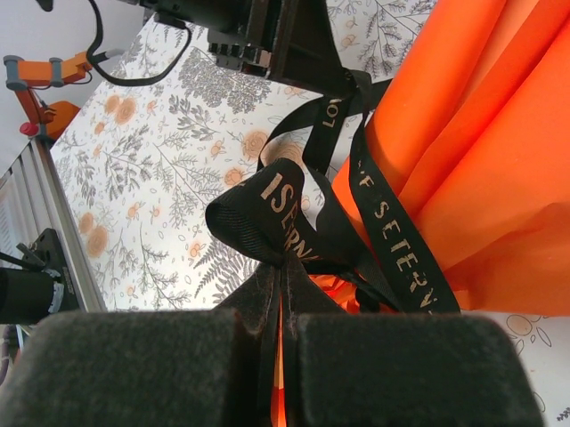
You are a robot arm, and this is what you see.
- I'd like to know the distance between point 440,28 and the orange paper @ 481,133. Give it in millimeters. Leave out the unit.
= 73
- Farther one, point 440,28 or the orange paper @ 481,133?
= point 440,28
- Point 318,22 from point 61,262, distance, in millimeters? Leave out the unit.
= 423
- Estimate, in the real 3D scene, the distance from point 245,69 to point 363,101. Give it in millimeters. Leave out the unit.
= 110
